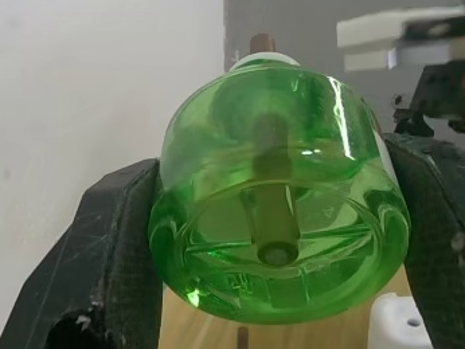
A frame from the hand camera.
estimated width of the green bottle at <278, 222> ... 0.041 meters
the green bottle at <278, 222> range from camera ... 0.082 meters
